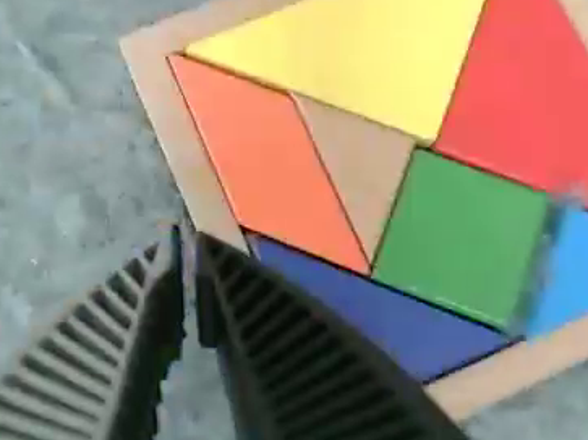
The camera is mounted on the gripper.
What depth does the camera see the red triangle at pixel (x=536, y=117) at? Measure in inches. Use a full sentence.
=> The red triangle at pixel (x=536, y=117) appears at a camera distance of 7.3 inches.
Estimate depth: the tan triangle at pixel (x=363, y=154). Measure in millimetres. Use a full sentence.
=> From the viewpoint of this photo, the tan triangle at pixel (x=363, y=154) is 184 millimetres away.
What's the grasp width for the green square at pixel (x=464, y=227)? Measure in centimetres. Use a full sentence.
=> Side to side, the width of the green square at pixel (x=464, y=227) is about 3.4 centimetres.
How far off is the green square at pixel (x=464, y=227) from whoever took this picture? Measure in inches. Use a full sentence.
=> The distance between the lens and the green square at pixel (x=464, y=227) is 7.0 inches.
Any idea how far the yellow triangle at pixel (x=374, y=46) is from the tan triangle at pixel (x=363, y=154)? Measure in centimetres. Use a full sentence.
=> The distance from the yellow triangle at pixel (x=374, y=46) to the tan triangle at pixel (x=363, y=154) is 3.0 centimetres.
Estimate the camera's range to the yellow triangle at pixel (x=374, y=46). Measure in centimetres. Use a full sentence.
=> The distance between the lens and the yellow triangle at pixel (x=374, y=46) is 19.1 centimetres.
